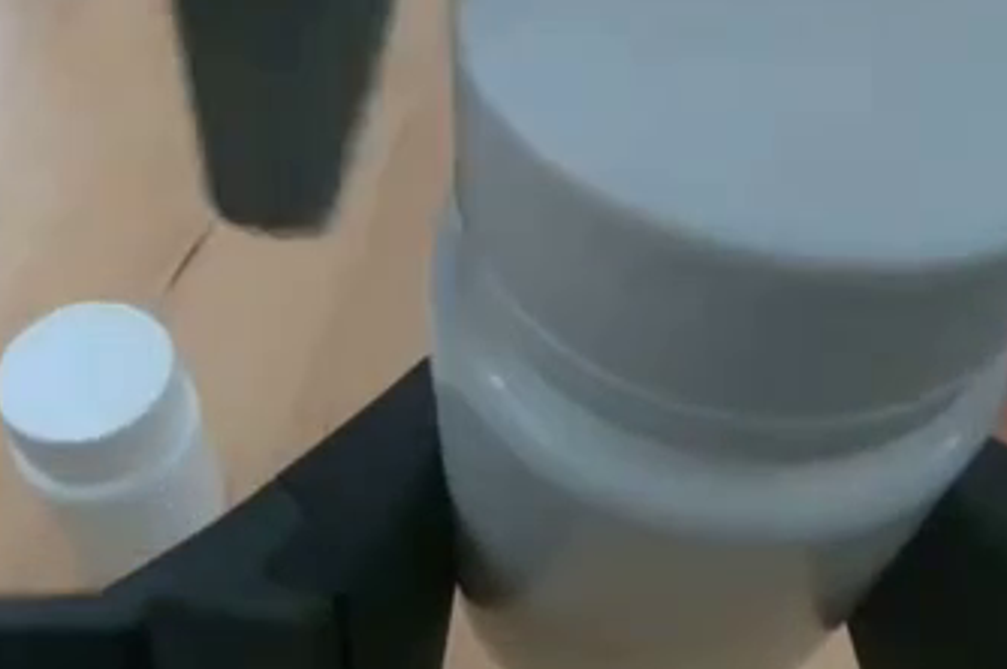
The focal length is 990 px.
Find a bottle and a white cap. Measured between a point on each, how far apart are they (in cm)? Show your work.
Bottle: at (94, 390), depth ~ 20.2 cm
White cap: at (806, 61), depth ~ 5.3 cm
Offset in the image plane ~ 11.1 cm
Depth offset = 20.2 - 5.3 = 14.9 cm
Distance = sqrt(offset in the image plane**2 + depth offset**2) = sqrt(11.1**2 + 14.9**2) = 18.6 cm
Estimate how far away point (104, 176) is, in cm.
33.5
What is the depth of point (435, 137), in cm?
36.5
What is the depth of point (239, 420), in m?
0.279
